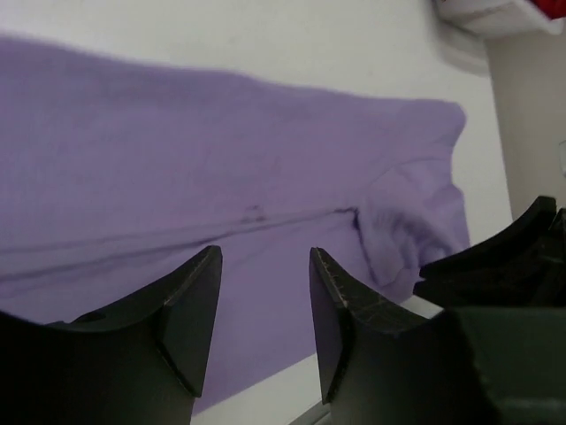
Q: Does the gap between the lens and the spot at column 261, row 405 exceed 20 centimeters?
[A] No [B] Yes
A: B
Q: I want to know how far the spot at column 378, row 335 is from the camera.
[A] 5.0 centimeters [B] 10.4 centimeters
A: A
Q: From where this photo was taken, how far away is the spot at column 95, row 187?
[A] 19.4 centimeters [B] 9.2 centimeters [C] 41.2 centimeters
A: A
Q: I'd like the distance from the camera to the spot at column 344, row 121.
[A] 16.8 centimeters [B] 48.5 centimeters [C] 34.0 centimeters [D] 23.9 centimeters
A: C
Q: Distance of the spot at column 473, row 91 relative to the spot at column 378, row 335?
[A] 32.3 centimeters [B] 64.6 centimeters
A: B
